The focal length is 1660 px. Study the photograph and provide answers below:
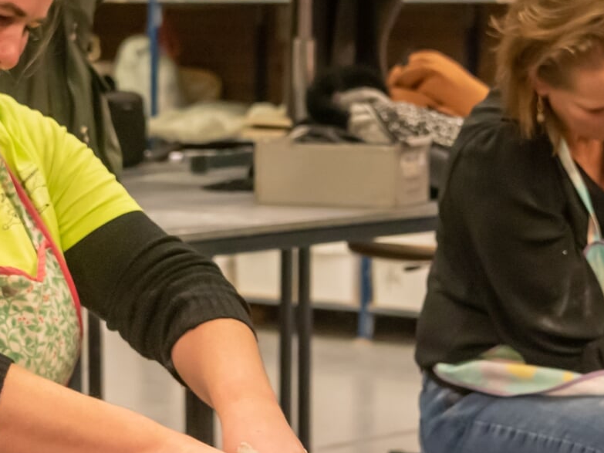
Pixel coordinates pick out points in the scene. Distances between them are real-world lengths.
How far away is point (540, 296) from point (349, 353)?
369 centimetres

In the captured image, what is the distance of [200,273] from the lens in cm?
165

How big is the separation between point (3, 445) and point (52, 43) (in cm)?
177

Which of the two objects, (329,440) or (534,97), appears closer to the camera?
(534,97)

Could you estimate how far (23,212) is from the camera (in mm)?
1609

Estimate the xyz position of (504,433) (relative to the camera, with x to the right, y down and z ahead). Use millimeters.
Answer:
(264, 269, 2169)

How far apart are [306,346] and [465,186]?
1.75 m

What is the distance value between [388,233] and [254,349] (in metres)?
1.55

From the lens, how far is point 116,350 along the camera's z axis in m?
5.87

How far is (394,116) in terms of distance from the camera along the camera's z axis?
3226 millimetres

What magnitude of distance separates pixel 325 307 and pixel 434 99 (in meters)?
2.62

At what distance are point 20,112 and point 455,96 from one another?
7.19ft

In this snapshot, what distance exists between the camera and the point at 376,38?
3816 mm

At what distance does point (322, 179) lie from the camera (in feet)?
10.4

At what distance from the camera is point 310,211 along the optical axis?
10.2 feet

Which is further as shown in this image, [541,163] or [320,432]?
[320,432]

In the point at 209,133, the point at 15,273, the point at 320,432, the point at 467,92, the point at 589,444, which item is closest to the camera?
the point at 15,273

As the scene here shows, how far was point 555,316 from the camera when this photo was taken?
2191mm

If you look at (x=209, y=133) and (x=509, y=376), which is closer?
(x=509, y=376)

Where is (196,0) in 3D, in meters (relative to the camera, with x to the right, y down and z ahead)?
(-0.40, -0.86, 6.33)

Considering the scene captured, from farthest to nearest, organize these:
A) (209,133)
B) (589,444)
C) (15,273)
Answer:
(209,133) → (589,444) → (15,273)

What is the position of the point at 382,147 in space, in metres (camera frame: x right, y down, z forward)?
(0.15, -0.15, 3.14)

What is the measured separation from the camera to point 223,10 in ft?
22.6
